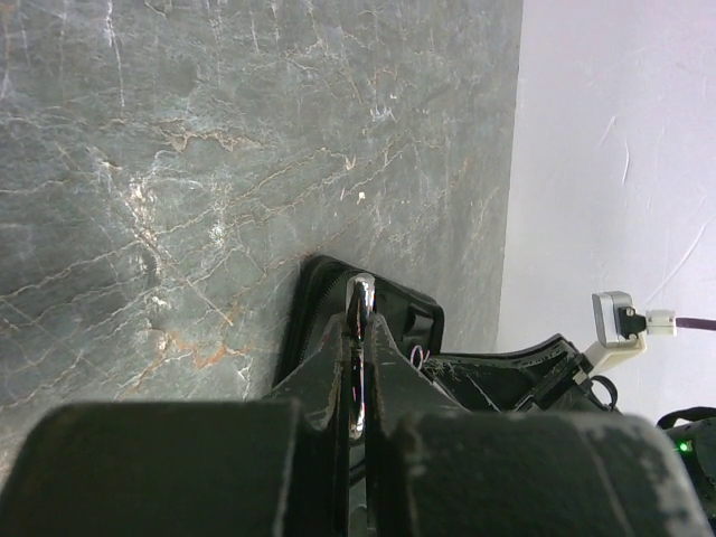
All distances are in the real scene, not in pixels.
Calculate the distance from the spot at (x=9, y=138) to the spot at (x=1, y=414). around 7.0 centimeters
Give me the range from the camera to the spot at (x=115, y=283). around 13.6 centimeters
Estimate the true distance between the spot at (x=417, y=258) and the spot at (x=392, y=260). around 5.4 centimeters
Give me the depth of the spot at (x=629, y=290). around 68.9 centimeters
